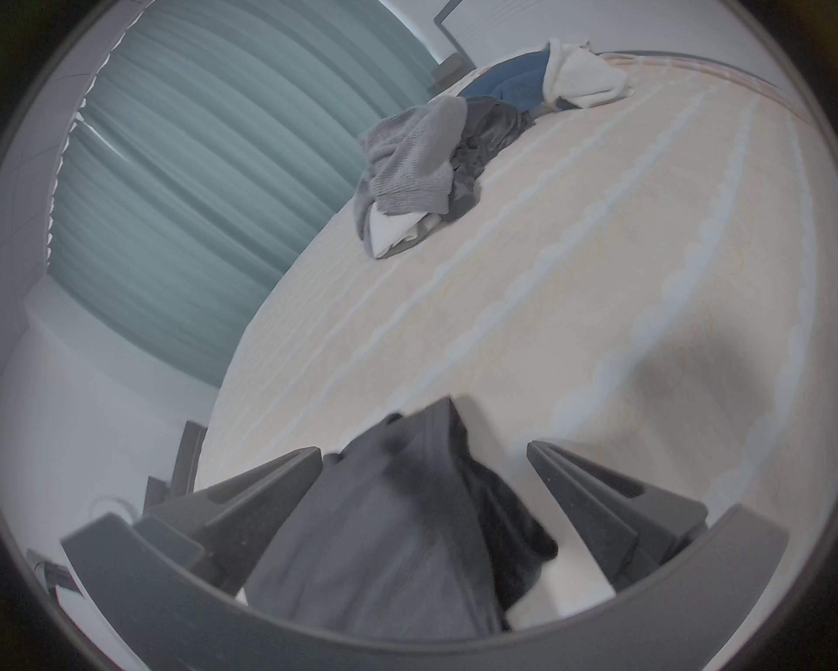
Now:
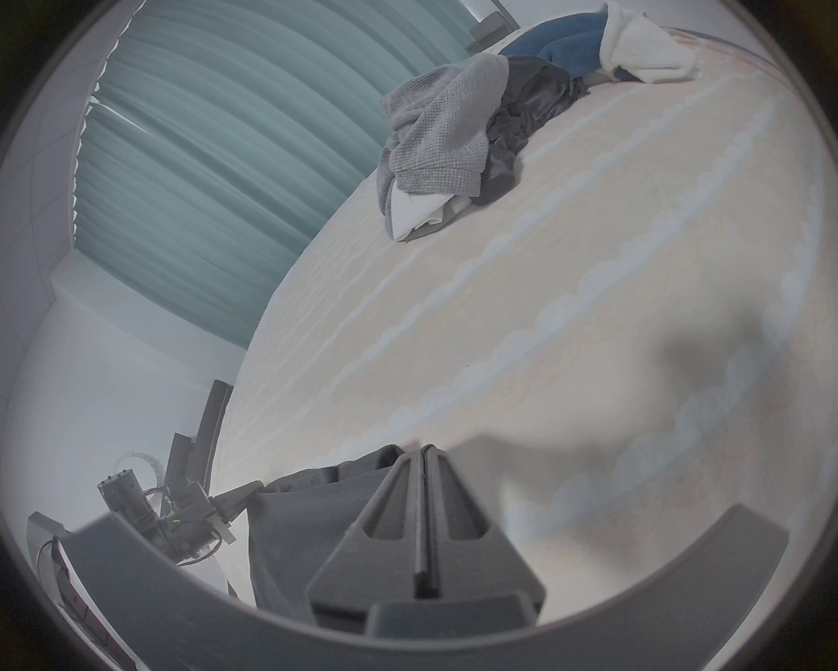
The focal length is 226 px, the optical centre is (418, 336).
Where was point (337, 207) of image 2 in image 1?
[308, 241]
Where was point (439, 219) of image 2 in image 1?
[414, 235]
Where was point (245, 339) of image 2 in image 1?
[217, 377]
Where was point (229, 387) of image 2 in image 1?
[203, 428]
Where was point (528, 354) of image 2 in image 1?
[501, 318]
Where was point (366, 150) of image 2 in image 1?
[335, 187]
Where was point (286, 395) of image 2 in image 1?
[273, 414]
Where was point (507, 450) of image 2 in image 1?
[498, 392]
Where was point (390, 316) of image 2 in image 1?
[378, 318]
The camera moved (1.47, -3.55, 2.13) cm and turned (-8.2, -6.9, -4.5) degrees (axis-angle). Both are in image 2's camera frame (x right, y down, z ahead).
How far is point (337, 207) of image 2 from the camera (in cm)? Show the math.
Match in image 1: (308, 241)
Lens distortion: too large to triangulate
Depth ≈ 130.4 cm
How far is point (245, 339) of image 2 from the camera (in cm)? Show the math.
Match in image 1: (217, 377)
Lens distortion: too large to triangulate
Depth ≈ 207.7 cm
